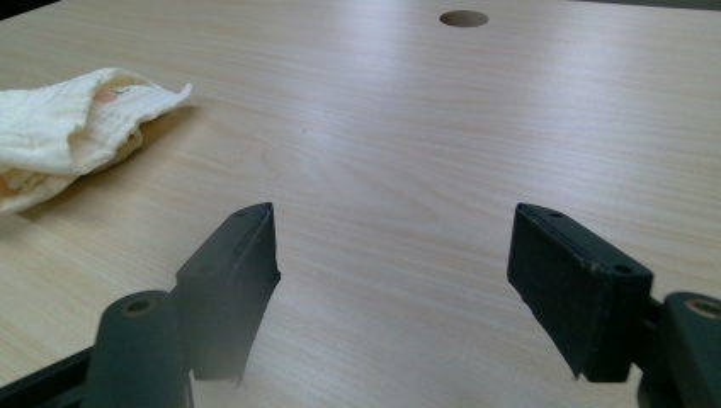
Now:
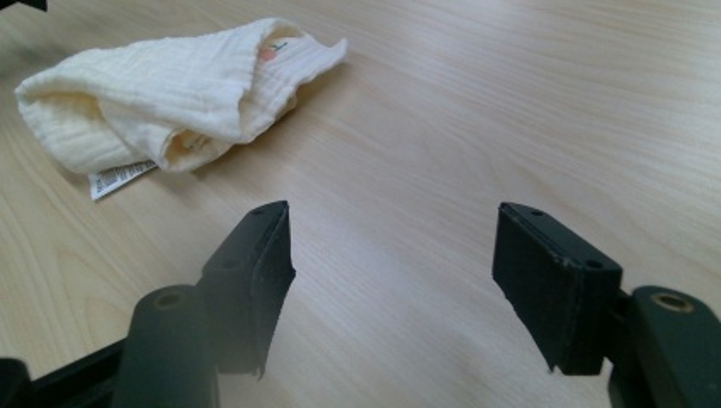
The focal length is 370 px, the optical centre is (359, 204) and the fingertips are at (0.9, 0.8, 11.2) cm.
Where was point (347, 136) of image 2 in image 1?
[193, 163]
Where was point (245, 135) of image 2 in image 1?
[79, 166]
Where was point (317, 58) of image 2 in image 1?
[160, 100]
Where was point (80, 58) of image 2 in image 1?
out of view
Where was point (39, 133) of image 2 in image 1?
out of view
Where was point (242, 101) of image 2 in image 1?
[75, 136]
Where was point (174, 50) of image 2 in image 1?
[2, 100]
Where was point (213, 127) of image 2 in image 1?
[39, 160]
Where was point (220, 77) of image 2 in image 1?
[50, 117]
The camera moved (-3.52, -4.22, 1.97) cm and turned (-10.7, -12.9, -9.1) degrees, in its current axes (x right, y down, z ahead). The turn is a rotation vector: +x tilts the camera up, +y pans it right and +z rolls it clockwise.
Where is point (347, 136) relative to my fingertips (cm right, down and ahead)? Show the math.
Same point in image 1: (193, 163)
Lens distortion: small
With the camera's turn undone = (193, 163) rotated by (10.7, 12.9, 9.1) degrees = (294, 77)
Parallax in y = 77 - 136 = -59 px
Pixels from centre = 77 - 204 = -127 px
Depth = (focal length · move down - pixels from centre · move ahead) / parallax = (370 · (-4.22) - (-127) · 1.97) / (-59) = (-1561.4 - (-250.19)) / (-59) = -1311.21 / (-59) = 22.2 cm
Right of the camera = (x - centre x) · depth / focal length = (347 - 359) · 22.2 / 370 = -0.7 cm
Down from the camera = (y - centre y) · depth / focal length = (136 - 204) · 22.2 / 370 = -4.1 cm
From the fingertips = (right, down, depth) - fingertips = (-0.7, -4.1, 22.2) - (0.9, 0.8, 11.2) = (-1.6, -4.9, 11.0) cm
If I closed now, would that point be between the fingertips? no
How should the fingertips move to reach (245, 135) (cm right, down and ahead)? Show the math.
Same point in image 1: (79, 166)
Lens distortion: small
With the camera's turn undone = (79, 166) rotated by (10.7, 12.9, 9.1) degrees = (197, 69)
Parallax in y = 69 - 135 = -66 px
Pixels from centre = 69 - 204 = -135 px
Depth = (focal length · move down - pixels from centre · move ahead) / parallax = (370 · (-4.22) - (-135) · 1.97) / (-66) = (-1561.4 - (-265.95)) / (-66) = -1295.45 / (-66) = 19.6 cm
Right of the camera = (x - centre x) · depth / focal length = (245 - 359) · 19.6 / 370 = -6.0 cm
Down from the camera = (y - centre y) · depth / focal length = (135 - 204) · 19.6 / 370 = -3.7 cm
From the fingertips = (right, down, depth) - fingertips = (-6.0, -3.7, 19.6) - (0.9, 0.8, 11.2) = (-6.9, -4.5, 8.4) cm
If I closed now, would that point be between the fingertips? no
